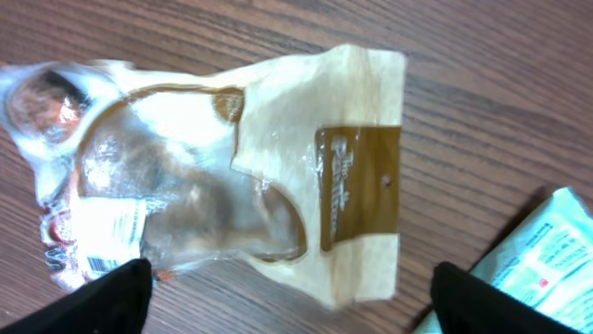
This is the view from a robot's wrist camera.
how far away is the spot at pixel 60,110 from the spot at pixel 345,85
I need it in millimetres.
155 millimetres.
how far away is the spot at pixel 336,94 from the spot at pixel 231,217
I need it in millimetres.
100 millimetres.
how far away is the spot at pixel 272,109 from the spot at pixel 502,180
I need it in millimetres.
151 millimetres.
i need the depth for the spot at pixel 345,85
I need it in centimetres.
16.9 centimetres.
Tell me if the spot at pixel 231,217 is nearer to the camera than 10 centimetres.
No.
